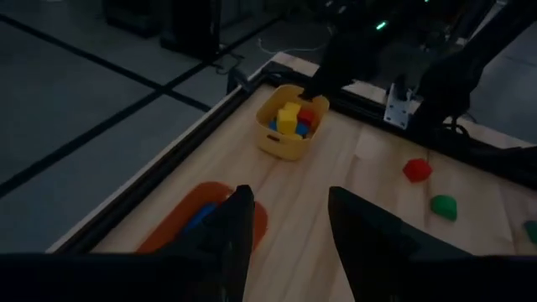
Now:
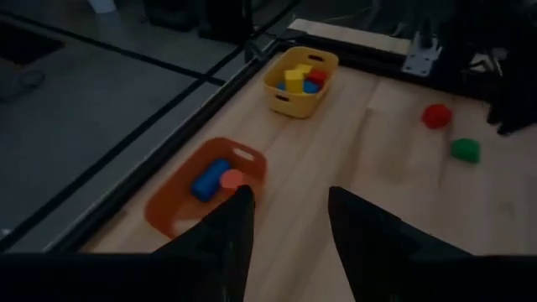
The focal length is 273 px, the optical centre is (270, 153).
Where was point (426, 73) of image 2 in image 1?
[405, 125]
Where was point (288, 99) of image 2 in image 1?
[279, 140]
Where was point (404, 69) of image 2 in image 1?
[385, 119]
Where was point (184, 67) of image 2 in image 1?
[141, 75]
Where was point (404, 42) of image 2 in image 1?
[379, 90]
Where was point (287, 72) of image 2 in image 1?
[280, 112]
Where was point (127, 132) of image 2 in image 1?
[67, 139]
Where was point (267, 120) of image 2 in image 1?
[255, 159]
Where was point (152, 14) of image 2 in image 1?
[109, 13]
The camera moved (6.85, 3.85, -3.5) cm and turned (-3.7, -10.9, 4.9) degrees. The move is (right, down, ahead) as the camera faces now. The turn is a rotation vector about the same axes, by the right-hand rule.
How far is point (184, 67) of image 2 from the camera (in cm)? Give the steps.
Same point in image 1: (141, 75)
Lens distortion: small
Without the rotation = (141, 75) rotated by (3.7, 10.9, -4.9) degrees = (192, 70)
Shift in x = 192 - 184 = 8 px, too small to triangulate
Estimated depth: about 221.5 cm
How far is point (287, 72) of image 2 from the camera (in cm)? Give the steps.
Same point in image 1: (280, 112)
Lens distortion: small
Without the rotation = (280, 112) rotated by (3.7, 10.9, -4.9) degrees = (329, 89)
Shift in x = 329 - 287 = 42 px
Pixels from centre = 329 - 270 = 59 px
Depth = (focal length * move right - pixels from centre * move ahead) / shift = (273 * 6.85 - 59 * (-3.5)) / 42 = (1870.05 - (-206.5)) / 42 = 2076.55 / 42 = 49.4 cm
